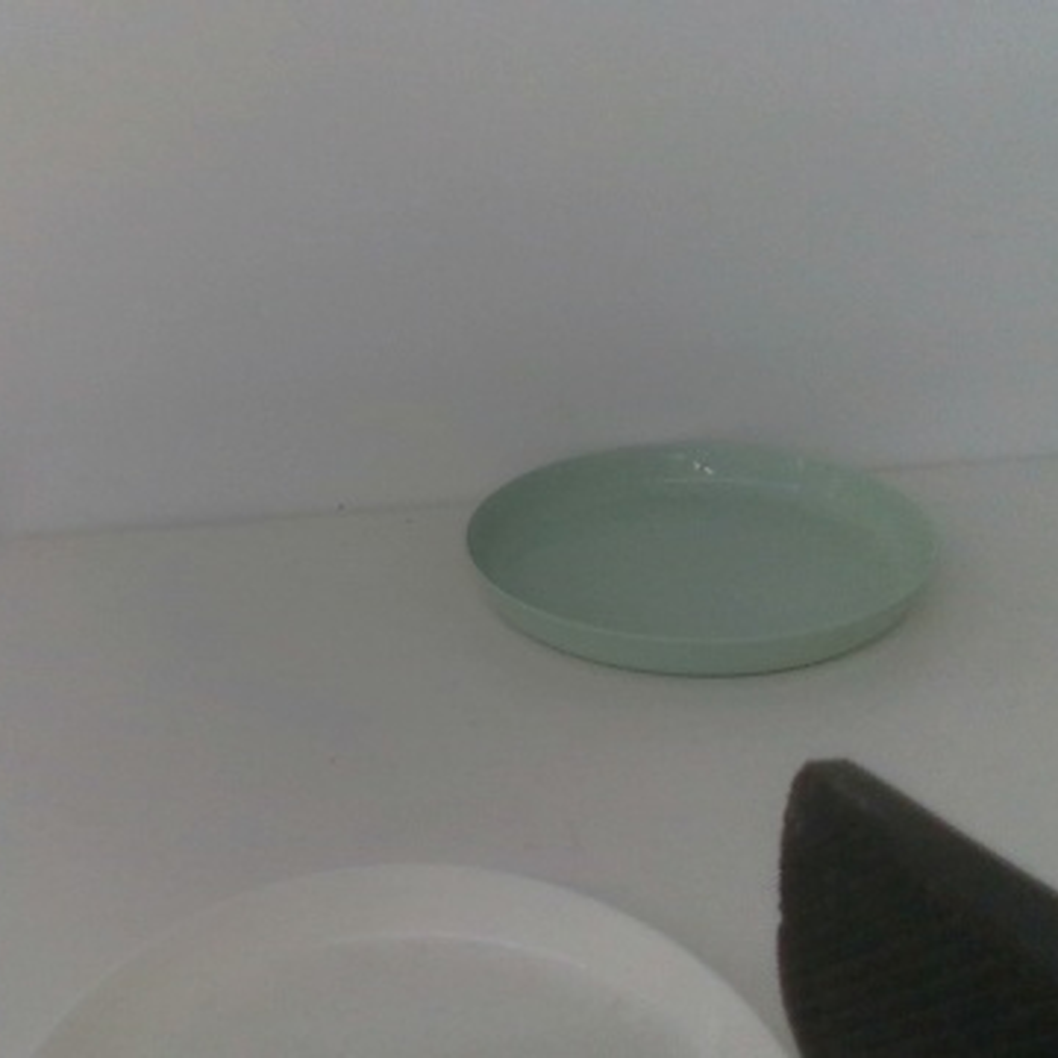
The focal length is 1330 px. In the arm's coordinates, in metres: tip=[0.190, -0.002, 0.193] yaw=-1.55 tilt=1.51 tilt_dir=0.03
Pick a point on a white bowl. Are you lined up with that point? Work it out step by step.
White bowl: pixel (395, 962)
Spot straight below the gripper: below the picture
Offset right in the picture ≈ -0.003 m
Offset up in the picture ≈ 0.186 m
Picture right, in the arm's axes = (cos(yaw), sin(yaw)) = (cos(-1.55), sin(-1.55)) = (0.021, -1.000)
Picture up, in the arm's axes = (-sin(yaw), cos(yaw)) = (1.000, 0.021)
Move = offset right · picture right + offset up · picture up = -0.003 · (0.021, -1.000) + 0.186 · (1.000, 0.021) = (0.186, 0.007) m
Goal = tip + move = (0.190, -0.002) + (0.186, 0.007) = (0.376, 0.005) m
Distance to move = √(0.186² + 0.007²) = 0.186 m
Lined up (within 0.02 m)? 0.186 ≥ 0.02, so no
